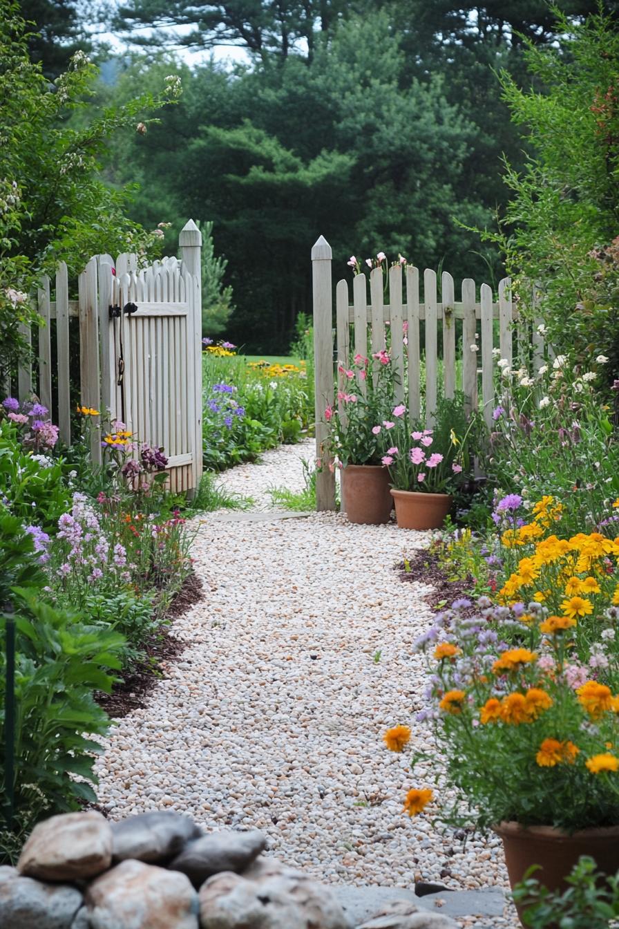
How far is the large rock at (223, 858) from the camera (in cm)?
435.1
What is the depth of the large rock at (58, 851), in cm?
418.3
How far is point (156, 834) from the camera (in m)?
4.410
